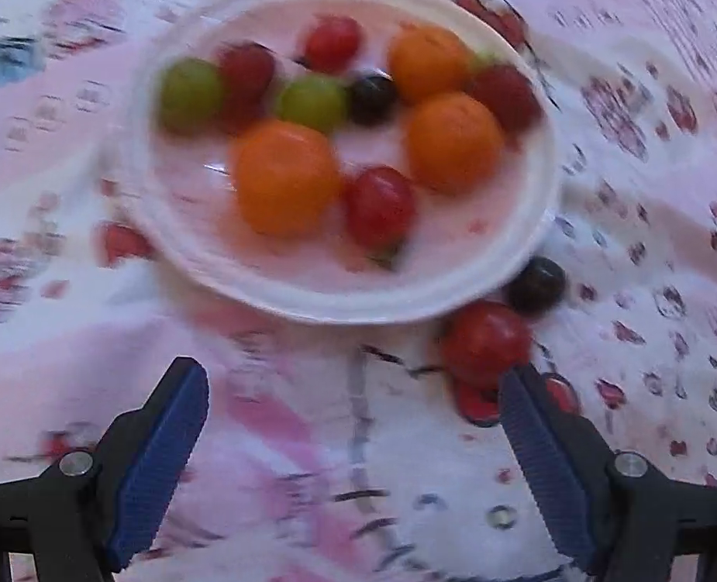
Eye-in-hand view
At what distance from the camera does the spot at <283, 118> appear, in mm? 193 millimetres
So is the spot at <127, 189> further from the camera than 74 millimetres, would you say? yep
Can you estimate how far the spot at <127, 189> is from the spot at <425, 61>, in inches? 5.6 inches
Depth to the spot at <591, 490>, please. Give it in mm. 69 millimetres
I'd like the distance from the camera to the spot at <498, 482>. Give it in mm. 155 millimetres
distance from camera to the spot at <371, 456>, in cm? 16.4 centimetres
